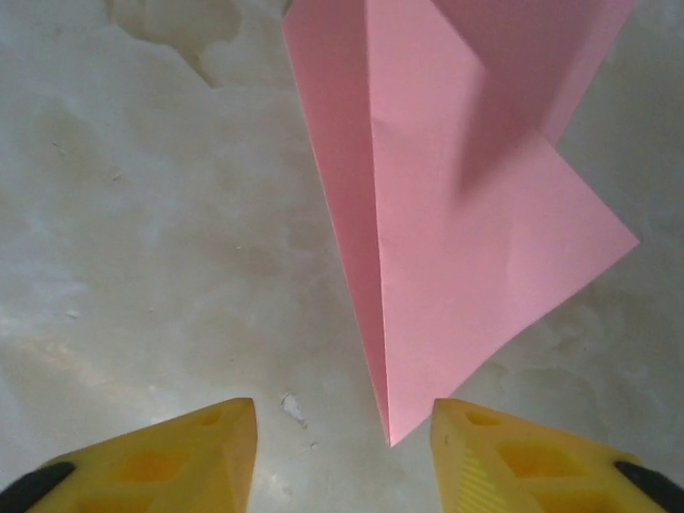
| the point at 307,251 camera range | 0.14 m |
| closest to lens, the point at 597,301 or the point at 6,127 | The point at 6,127 |
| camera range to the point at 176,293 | 0.13 m |
